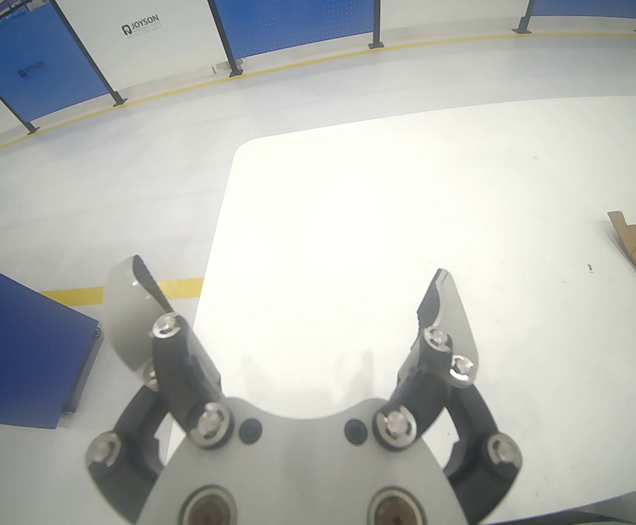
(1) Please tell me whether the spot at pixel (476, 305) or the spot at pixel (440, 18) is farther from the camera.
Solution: The spot at pixel (440, 18) lies farther out.
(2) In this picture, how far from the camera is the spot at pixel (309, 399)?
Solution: It's roughly 9.9in from the lens.
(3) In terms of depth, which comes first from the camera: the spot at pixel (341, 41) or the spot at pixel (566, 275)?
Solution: The nearer one is the spot at pixel (566, 275).
